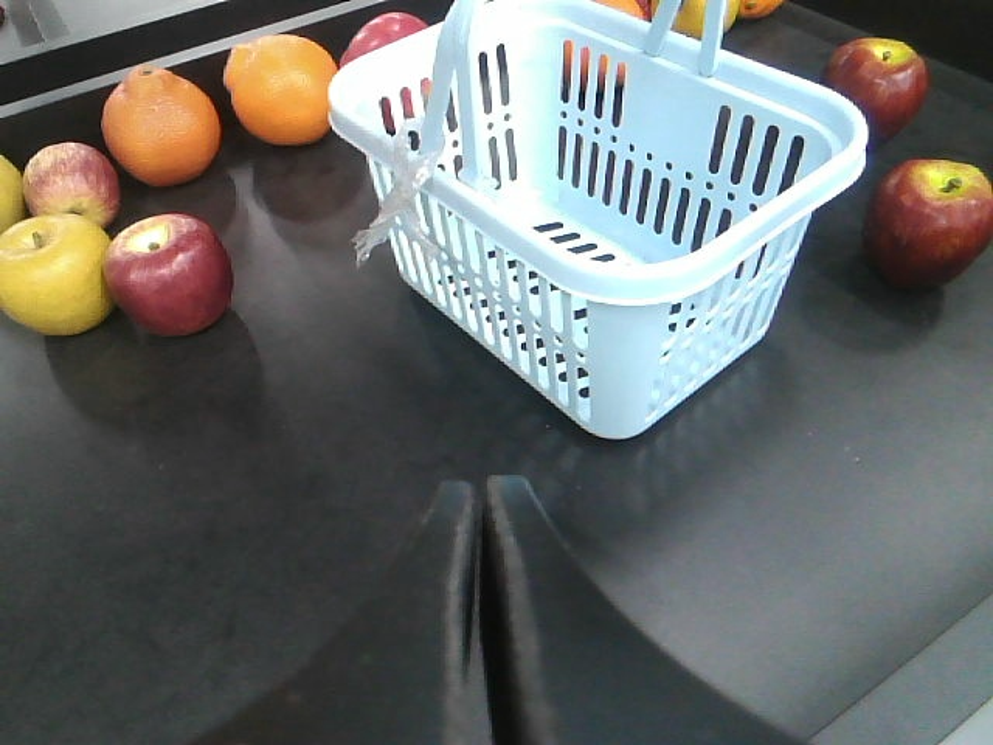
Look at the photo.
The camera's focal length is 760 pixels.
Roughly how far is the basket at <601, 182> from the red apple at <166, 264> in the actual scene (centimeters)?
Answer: 30.6 centimeters
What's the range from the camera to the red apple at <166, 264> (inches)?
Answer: 19.7 inches
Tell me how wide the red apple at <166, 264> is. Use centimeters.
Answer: 7.6 centimeters
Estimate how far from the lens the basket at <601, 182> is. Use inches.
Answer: 22.1 inches
